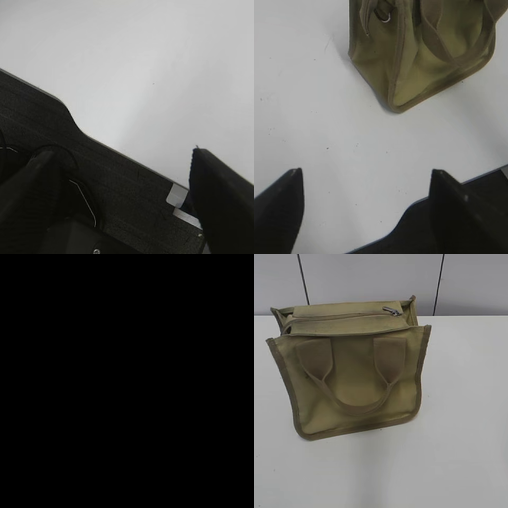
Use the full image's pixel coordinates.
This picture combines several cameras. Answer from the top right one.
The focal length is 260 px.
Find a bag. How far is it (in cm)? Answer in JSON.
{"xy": [435, 58], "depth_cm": 37.7}
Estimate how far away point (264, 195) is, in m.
0.092
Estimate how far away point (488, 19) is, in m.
0.358
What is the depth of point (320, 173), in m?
0.355
